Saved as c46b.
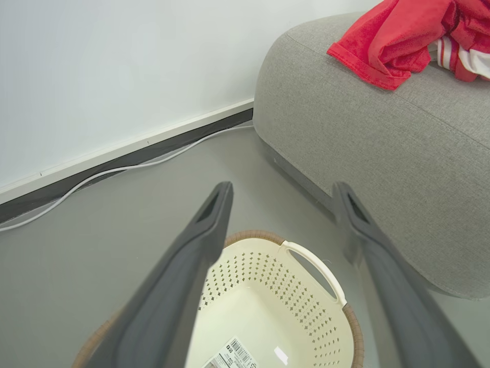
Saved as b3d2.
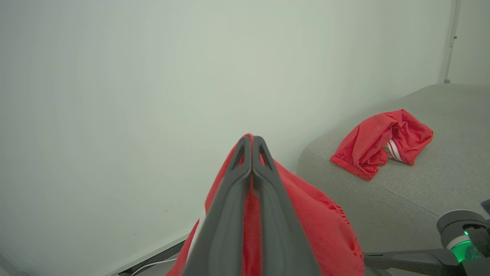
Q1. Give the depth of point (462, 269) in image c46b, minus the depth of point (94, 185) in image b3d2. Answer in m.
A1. -0.178

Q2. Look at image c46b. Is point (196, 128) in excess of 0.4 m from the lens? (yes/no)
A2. yes

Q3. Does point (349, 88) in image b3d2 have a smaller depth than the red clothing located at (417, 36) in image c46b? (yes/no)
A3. no

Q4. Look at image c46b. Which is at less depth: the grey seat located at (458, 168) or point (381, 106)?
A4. grey seat located at (458, 168)

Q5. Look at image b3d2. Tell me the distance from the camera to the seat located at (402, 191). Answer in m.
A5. 0.390

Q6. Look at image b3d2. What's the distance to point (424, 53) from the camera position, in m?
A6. 0.974

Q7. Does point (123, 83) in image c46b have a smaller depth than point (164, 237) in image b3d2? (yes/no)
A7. yes

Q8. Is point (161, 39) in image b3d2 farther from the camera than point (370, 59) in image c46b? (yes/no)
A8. yes

